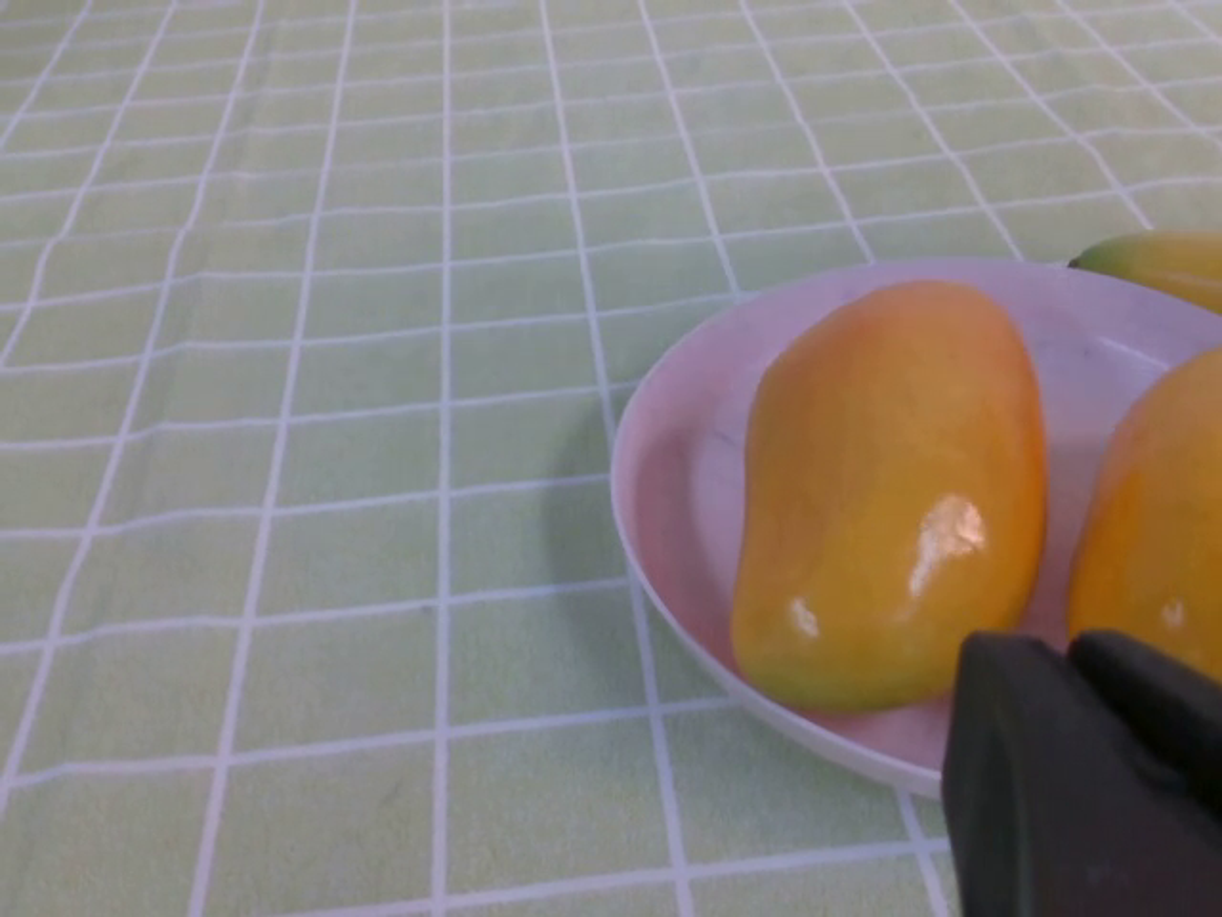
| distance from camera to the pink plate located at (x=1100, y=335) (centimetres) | 34.1 |
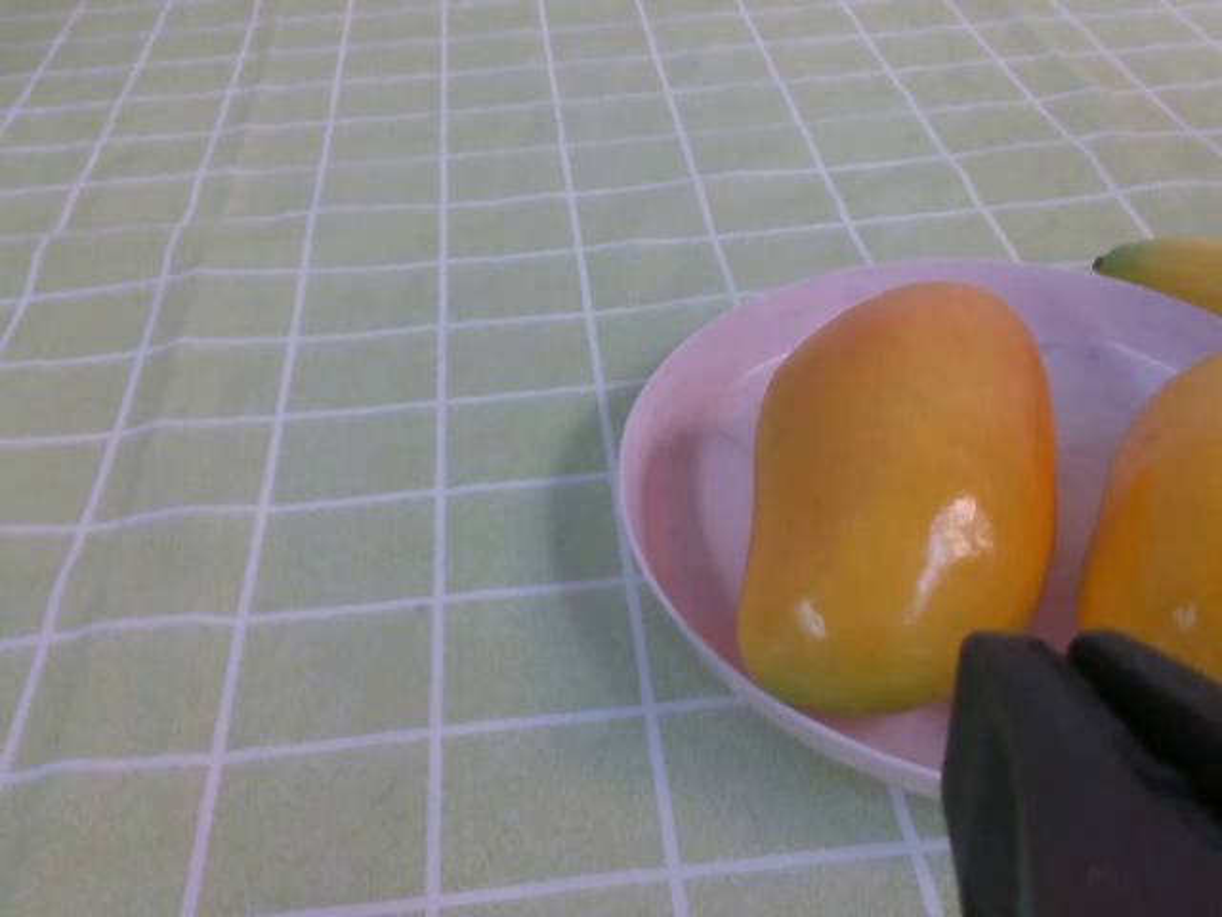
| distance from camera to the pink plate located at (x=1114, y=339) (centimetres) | 34.0 |
